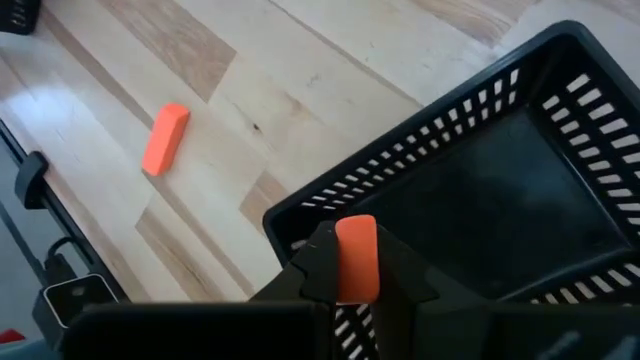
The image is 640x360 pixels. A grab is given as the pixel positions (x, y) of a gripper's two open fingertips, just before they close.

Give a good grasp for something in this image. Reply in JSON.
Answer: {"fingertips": [[142, 130], [190, 162]]}

